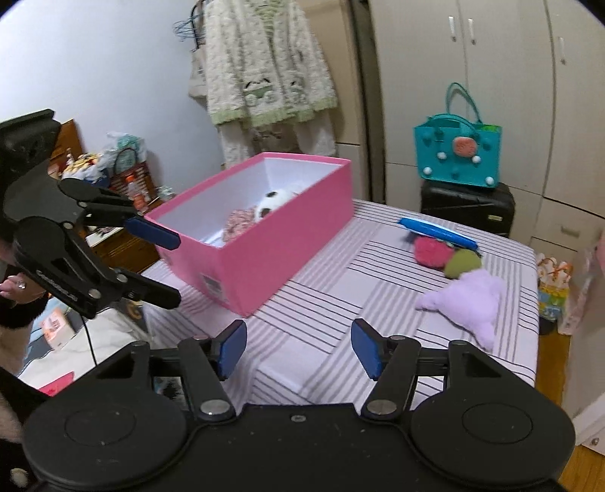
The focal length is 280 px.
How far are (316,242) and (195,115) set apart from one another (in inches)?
55.86

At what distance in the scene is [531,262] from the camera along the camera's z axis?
0.342 m

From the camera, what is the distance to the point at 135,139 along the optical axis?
3.668 ft

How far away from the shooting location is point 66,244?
14.9cm

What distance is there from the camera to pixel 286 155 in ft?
1.715

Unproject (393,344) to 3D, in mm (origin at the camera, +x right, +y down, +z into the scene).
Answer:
(36, 30, 98)

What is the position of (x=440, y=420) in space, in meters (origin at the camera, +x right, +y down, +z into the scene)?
(0.029, 0.032, 0.046)

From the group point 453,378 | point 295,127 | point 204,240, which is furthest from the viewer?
point 295,127

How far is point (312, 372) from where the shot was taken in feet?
0.902

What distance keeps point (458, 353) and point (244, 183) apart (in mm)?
522

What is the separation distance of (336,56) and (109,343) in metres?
1.421

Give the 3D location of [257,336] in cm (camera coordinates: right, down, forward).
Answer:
(-4.8, 8.7, 32.4)

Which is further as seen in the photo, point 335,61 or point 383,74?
point 335,61

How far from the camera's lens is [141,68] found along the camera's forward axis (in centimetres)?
103.9

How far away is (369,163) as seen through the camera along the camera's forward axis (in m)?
0.968

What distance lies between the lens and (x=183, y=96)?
129.1 cm

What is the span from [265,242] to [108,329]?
0.662m

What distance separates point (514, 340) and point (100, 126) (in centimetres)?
166.1

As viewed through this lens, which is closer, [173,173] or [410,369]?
[410,369]

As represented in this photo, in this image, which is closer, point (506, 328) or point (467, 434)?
point (467, 434)

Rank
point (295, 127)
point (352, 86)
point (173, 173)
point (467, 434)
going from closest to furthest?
point (467, 434) < point (352, 86) < point (295, 127) < point (173, 173)

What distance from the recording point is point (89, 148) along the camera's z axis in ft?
3.384

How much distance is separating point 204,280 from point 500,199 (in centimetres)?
91.9
